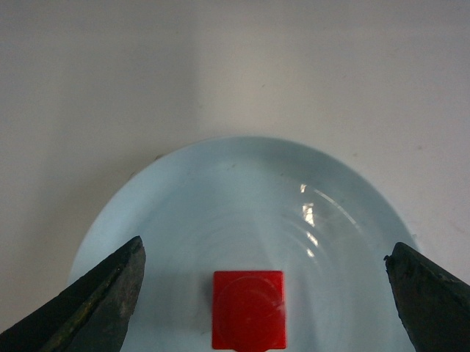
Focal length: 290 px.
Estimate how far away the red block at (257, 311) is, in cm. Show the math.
Actual span ≈ 2.8 cm
Edge pixels: (212, 311), (285, 311)
Apparent span = 285 - 212 = 73 px
Depth = focal length * actual span / apparent span = 290 * 2.8 / 73 = 11.1 cm
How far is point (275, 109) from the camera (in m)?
0.205
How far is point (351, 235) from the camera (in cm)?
16.8
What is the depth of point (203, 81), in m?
0.214
